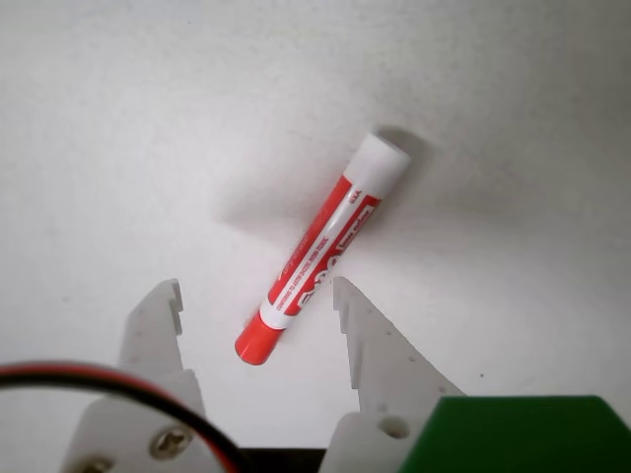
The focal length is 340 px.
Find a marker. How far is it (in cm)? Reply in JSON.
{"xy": [378, 165], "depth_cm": 10.8}
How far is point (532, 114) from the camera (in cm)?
11.4
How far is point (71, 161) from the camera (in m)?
0.12
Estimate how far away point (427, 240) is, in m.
0.14
